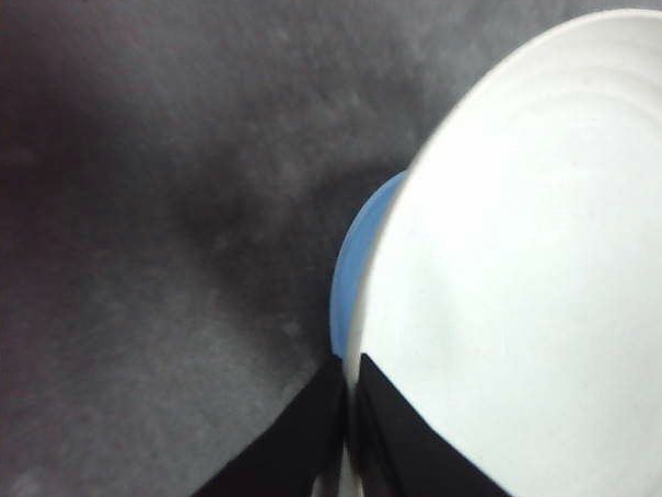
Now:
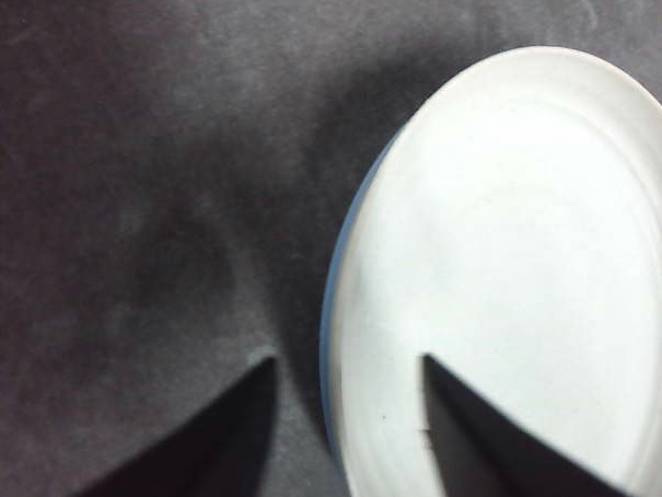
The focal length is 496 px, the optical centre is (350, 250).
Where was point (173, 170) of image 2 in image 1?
[247, 213]
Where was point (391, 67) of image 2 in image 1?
[369, 160]
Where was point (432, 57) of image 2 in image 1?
[393, 155]
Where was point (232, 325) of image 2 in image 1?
[278, 304]
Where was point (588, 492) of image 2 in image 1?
on the gripper
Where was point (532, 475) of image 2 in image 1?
on the gripper
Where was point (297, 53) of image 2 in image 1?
[315, 151]
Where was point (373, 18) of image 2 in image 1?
[358, 132]
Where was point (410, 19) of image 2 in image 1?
[380, 133]
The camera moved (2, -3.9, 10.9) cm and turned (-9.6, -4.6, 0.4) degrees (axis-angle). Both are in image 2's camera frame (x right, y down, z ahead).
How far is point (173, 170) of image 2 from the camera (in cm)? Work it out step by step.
In image 1: (247, 213)
Lens distortion: small
Without the rotation = (247, 213) rotated by (9.6, 4.6, -0.4) degrees = (285, 129)
Shift in x = 285 - 173 = 112 px
Pixels from centre = 285 - 350 = -65 px
Depth = (focal length × move right - pixels from centre × move ahead) / shift = (496 × 2 - (-65) × 10.9) / 112 = (992 - (-708.5)) / 112 = 1700.5 / 112 = 15.2 cm
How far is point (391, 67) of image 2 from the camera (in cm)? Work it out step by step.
In image 1: (369, 160)
Lens distortion: small
Without the rotation = (369, 160) rotated by (9.6, 4.6, -0.4) degrees = (410, 69)
Shift in x = 410 - 391 = 19 px
Pixels from centre = 410 - 350 = 60 px
Depth = (focal length × move right - pixels from centre × move ahead) / shift = (496 × 2 - 60 × 10.9) / 19 = (992 - 654) / 19 = 338 / 19 = 17.8 cm
